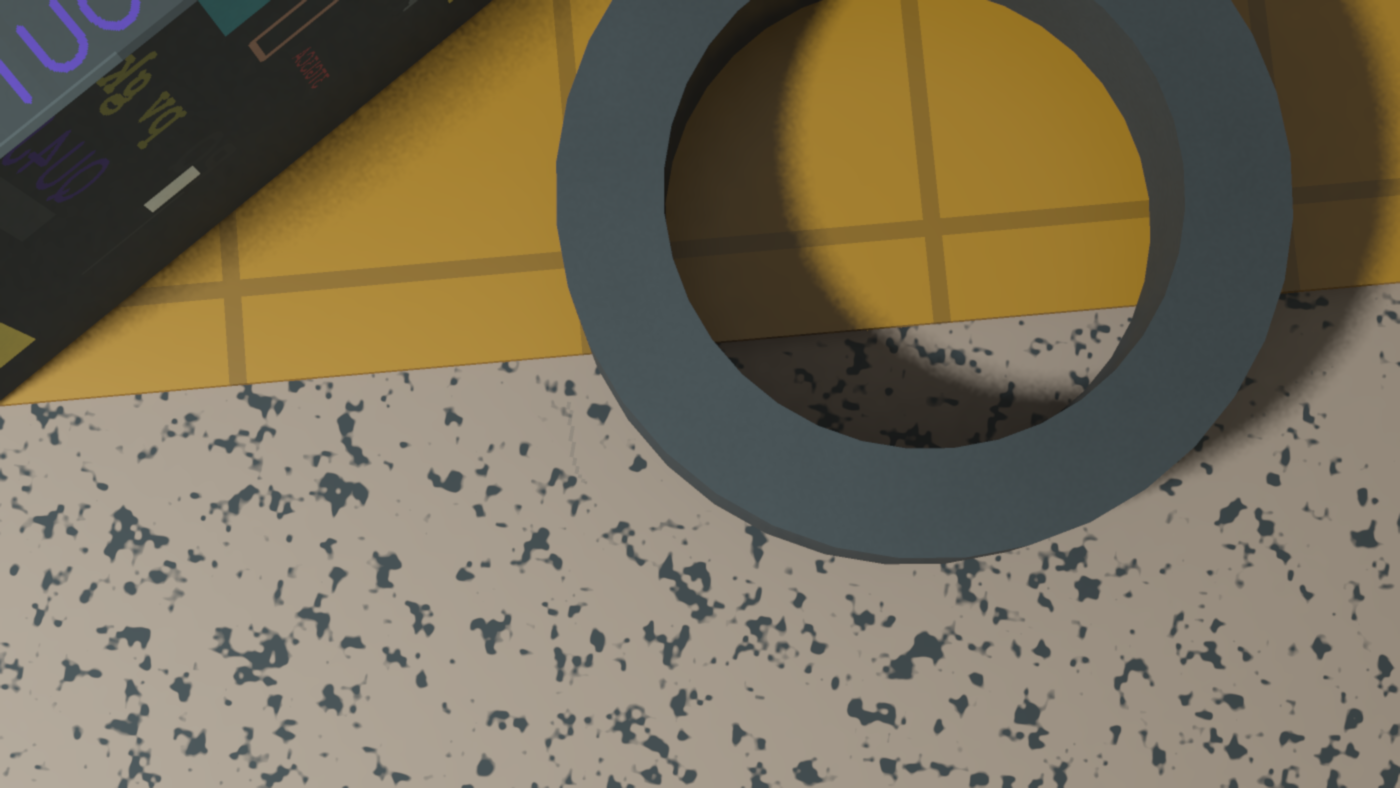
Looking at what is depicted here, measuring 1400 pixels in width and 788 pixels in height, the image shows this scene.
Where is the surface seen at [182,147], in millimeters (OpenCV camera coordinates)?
(-71, -34, 298)

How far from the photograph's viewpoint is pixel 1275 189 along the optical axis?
1.031ft

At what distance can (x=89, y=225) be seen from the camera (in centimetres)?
29.7

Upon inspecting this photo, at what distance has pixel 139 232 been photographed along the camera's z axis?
0.314 meters

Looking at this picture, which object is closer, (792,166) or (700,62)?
(700,62)

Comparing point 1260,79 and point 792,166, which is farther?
point 792,166

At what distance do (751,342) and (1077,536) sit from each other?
0.059 m

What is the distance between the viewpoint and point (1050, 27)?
33.9cm

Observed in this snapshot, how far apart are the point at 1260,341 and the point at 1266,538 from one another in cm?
3.8

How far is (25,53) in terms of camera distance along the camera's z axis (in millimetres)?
259

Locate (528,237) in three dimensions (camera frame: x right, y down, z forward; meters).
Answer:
(-0.027, -0.024, 0.337)

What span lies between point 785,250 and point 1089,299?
0.157 feet

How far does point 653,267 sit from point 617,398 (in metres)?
0.023

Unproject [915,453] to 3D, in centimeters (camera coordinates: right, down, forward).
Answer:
(3.1, 0.9, 30.9)

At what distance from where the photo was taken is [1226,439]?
33.6cm

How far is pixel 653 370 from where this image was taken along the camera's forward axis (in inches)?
12.23

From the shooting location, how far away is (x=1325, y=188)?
1.111 ft

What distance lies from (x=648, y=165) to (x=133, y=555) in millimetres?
101

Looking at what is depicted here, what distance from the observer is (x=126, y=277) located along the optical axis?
1.072ft

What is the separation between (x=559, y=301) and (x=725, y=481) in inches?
1.81
